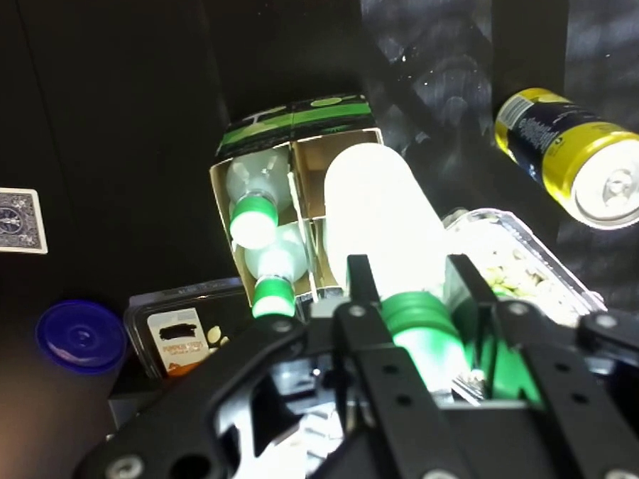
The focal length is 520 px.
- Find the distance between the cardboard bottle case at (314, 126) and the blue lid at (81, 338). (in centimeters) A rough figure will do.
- 34 centimeters
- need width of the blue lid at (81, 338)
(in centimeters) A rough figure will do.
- 9 centimeters
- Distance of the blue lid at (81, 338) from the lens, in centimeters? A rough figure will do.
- 52 centimeters
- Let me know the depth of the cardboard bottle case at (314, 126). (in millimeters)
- 342 millimeters
